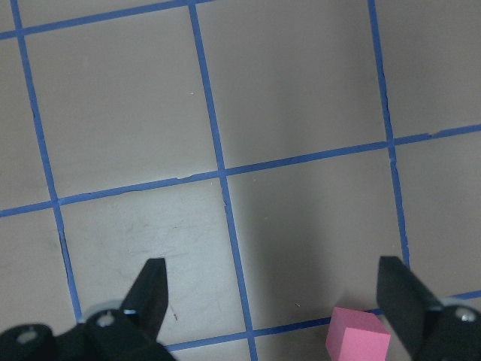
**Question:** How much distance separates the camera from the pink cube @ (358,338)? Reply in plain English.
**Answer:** The pink cube @ (358,338) appears at a camera distance of 0.448 m.

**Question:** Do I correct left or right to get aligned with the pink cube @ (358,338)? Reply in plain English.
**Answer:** To bring the tool in line with the pink cube @ (358,338), nudge it right.

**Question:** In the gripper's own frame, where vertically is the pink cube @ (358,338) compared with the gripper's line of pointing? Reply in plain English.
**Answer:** To line the gripper up with the pink cube @ (358,338) in its own frame, it must move 0.220 m down.

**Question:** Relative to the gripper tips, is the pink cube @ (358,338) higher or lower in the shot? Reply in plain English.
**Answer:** In the shot, the pink cube @ (358,338) appears lower than the gripper tips.

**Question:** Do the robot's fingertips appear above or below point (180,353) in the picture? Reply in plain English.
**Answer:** The robot's fingertips appear above point (180,353) in the picture.

